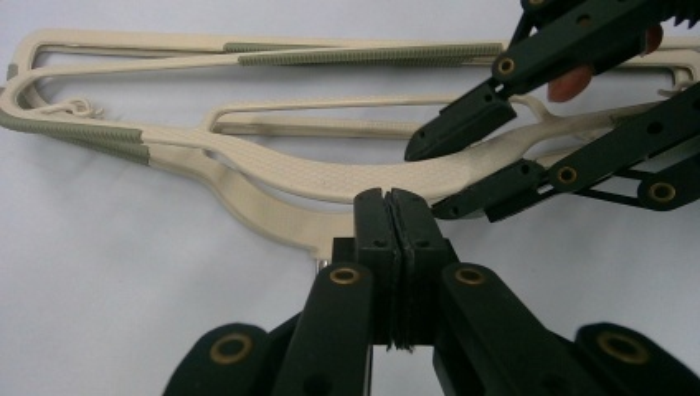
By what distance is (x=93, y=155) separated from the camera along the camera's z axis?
0.205 metres

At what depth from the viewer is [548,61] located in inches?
4.43

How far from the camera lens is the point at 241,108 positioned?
20.5 centimetres

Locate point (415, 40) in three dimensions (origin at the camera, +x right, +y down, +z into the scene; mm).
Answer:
(39, -95, 216)

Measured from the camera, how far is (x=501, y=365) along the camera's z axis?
51mm

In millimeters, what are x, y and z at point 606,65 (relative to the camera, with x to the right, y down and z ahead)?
(91, -48, 127)

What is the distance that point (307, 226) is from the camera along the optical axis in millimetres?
181

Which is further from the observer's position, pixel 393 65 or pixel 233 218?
pixel 393 65

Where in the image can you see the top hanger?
[273, 185]

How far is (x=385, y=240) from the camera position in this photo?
80mm

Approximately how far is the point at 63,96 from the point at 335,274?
24.2 centimetres

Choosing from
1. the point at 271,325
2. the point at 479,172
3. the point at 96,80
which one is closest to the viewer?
the point at 479,172

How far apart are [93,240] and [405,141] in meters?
0.176

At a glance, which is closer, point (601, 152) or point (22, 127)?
point (601, 152)

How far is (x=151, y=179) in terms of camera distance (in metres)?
0.199

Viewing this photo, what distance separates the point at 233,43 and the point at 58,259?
155 millimetres

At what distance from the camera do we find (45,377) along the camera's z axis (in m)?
0.168

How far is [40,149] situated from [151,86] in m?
0.072
